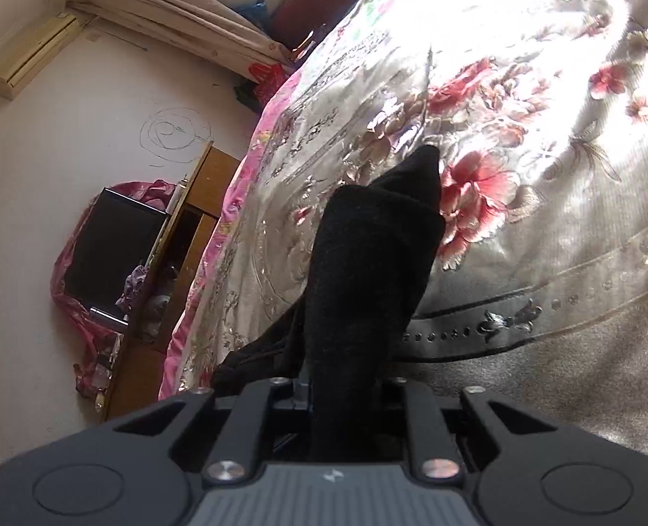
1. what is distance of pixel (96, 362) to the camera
Around 134.1 cm.
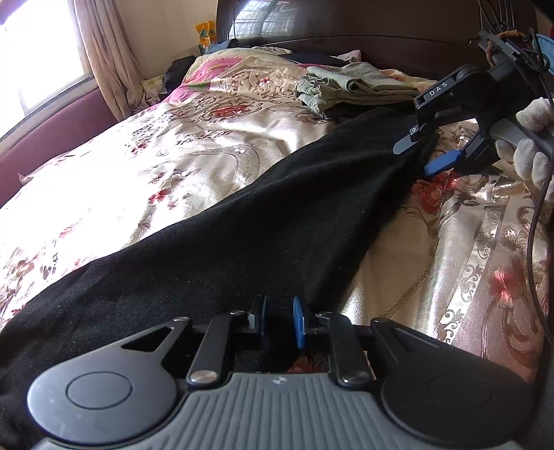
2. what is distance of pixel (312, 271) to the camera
Around 17.4 cm.
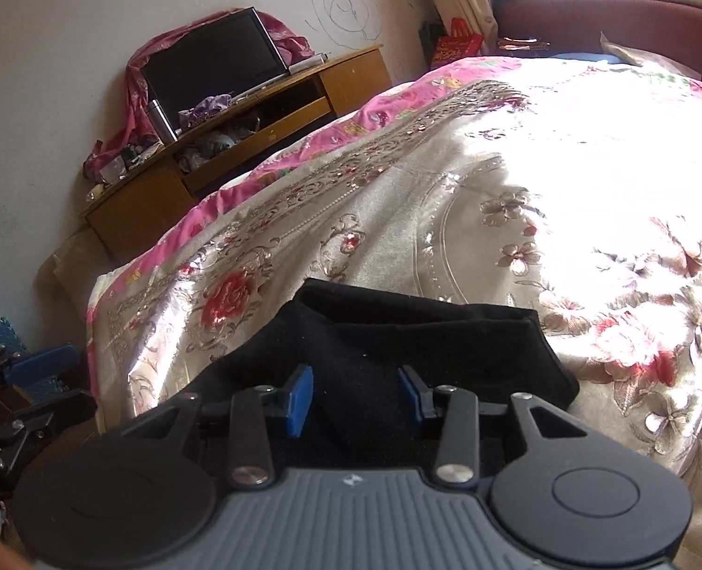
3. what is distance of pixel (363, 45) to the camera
Around 173.9 cm.
